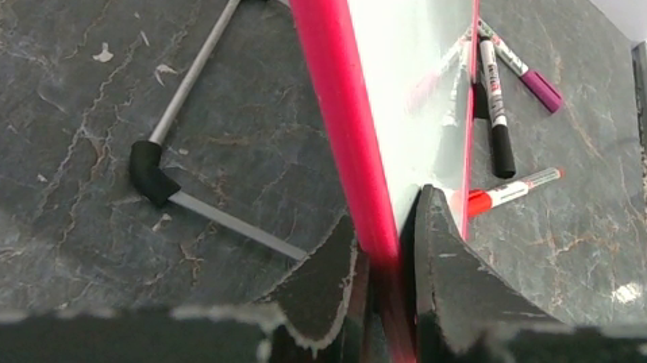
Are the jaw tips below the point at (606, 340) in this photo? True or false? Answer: False.
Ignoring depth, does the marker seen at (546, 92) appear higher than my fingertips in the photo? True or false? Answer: True.
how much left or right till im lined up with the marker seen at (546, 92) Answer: Right: 12.2 cm.
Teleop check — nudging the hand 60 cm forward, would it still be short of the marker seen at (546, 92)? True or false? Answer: False.
